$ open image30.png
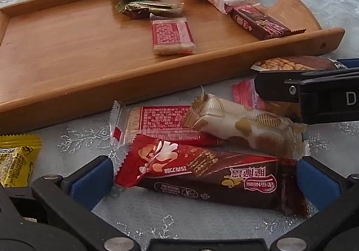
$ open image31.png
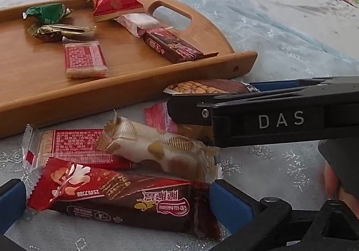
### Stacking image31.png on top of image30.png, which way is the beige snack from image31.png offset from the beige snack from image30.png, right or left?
left

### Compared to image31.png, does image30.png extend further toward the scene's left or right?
left

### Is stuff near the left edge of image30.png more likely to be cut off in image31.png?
yes

